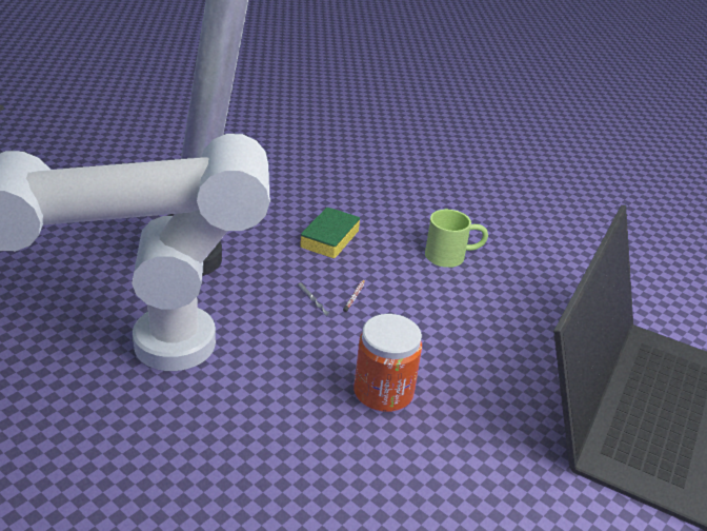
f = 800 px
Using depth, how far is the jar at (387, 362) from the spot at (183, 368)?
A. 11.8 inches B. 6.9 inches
A
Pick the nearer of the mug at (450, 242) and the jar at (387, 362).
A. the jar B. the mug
A
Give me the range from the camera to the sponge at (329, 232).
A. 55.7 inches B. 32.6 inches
A
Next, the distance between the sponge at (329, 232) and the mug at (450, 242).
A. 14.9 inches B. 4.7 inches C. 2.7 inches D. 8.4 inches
D
